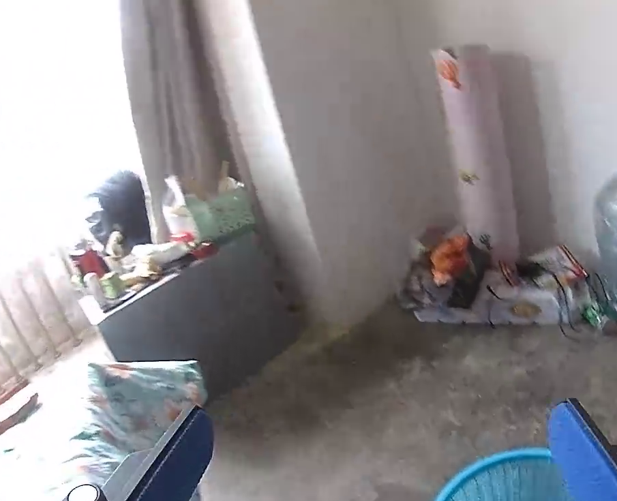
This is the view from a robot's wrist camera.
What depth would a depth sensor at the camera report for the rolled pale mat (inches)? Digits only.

45.1

